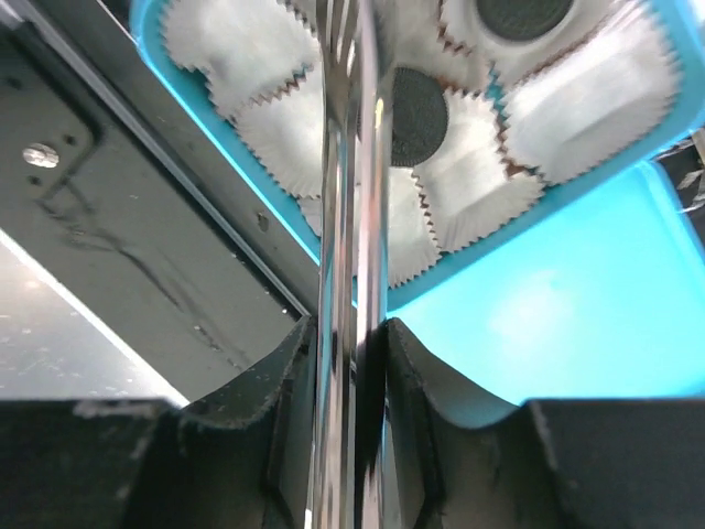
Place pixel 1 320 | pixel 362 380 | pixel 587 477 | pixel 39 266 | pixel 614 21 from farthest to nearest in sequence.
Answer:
pixel 1 320 > pixel 39 266 > pixel 614 21 > pixel 362 380 > pixel 587 477

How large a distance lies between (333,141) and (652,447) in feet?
0.369

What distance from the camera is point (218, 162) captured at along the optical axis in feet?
0.902

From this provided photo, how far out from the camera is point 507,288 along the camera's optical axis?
0.273 meters

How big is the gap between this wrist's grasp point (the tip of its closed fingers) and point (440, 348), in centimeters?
16.3

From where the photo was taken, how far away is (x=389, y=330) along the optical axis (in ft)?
0.424

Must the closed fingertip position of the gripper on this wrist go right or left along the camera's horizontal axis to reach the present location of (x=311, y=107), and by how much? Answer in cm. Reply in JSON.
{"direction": "left", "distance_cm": 2.1}

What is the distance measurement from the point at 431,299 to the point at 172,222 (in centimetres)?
17.6

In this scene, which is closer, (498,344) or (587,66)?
(587,66)

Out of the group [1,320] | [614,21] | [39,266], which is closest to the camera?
[614,21]

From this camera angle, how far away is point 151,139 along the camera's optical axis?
269mm

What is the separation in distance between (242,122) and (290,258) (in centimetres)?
10.0

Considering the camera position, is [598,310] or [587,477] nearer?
[587,477]

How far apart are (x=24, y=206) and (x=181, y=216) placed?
107mm

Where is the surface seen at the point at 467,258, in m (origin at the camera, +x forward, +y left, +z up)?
(0.224, -0.058, 0.006)

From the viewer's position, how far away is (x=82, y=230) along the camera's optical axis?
28.6 cm

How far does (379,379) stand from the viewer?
0.120m

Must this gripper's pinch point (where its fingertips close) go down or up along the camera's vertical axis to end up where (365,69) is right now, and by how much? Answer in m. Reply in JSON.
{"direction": "up", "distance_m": 0.077}

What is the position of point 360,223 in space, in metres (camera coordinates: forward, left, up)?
(0.121, -0.001, 0.013)

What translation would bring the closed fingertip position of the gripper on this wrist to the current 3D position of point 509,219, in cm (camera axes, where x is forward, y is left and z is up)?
(7.4, -8.1, 4.5)

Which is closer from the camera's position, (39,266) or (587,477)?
(587,477)

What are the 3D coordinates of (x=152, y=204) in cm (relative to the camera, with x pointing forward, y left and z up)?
(27.6, 13.1, 4.2)

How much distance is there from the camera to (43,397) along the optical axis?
35.4 centimetres

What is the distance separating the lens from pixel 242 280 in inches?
11.48

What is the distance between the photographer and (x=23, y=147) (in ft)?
0.866

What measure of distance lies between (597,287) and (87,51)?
340 millimetres

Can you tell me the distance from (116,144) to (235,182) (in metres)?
0.074
